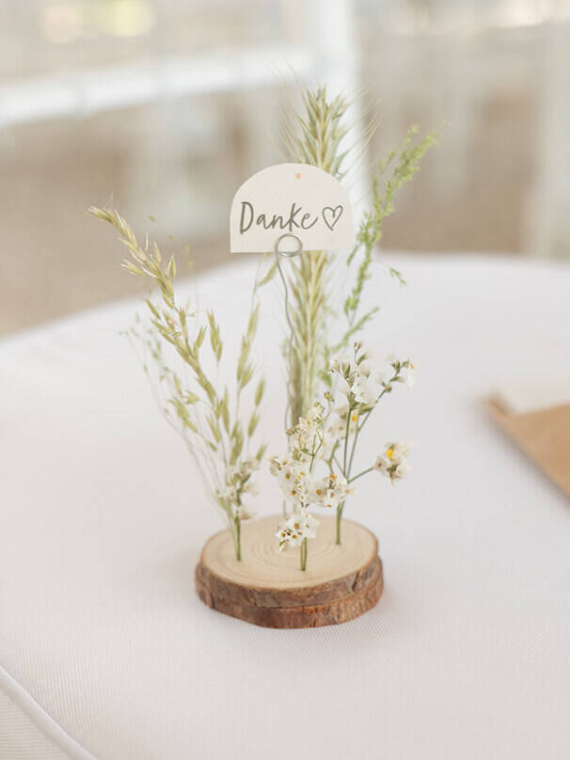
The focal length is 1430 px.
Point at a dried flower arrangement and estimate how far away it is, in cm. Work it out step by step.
Position in the image: (308, 355)
Opposite edges: (240, 558), (323, 87)
Size in the image = sqrt((323 - 240)^2 + (558 - 87)^2) = 478 px
Real size ≈ 21.0 cm
Depth = focal length * real size / size in the image = 1430 * 21.0 / 478 = 62.8 cm
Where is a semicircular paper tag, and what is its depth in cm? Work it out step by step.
Position in the image: (291, 211)
Opposite edges: (229, 213), (351, 209)
Size in the image = sqrt((351 - 229)^2 + (213 - 209)^2) = 122 px
Real size ≈ 5.1 cm
Depth = focal length * real size / size in the image = 1430 * 5.1 / 122 = 59.8 cm
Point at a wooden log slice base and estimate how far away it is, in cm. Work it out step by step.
Position in the image: (284, 579)
Opposite edges: (196, 577), (382, 574)
Size in the image = sqrt((382 - 196)^2 + (577 - 574)^2) = 186 px
Real size ≈ 8.1 cm
Depth = focal length * real size / size in the image = 1430 * 8.1 / 186 = 62.3 cm
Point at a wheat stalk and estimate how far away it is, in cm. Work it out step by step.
Position in the image: (311, 267)
Opposite edges: (294, 422), (323, 87)
Size in the image = sqrt((323 - 294)^2 + (422 - 87)^2) = 336 px
Real size ≈ 14.9 cm
Depth = focal length * real size / size in the image = 1430 * 14.9 / 336 = 63.4 cm
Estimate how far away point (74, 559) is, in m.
0.681
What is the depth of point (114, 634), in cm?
62.0
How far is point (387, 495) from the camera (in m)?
0.734
